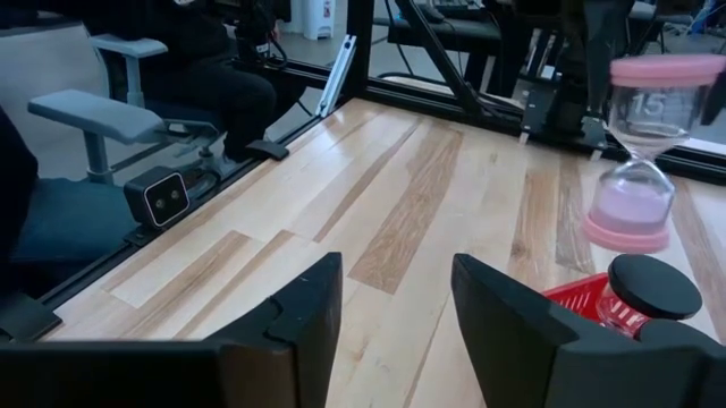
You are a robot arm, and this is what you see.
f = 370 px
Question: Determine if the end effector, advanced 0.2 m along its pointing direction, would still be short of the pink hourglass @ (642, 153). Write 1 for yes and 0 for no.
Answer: 0

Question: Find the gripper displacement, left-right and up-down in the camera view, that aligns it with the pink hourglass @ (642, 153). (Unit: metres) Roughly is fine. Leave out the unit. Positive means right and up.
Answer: [0.12, 0.02]

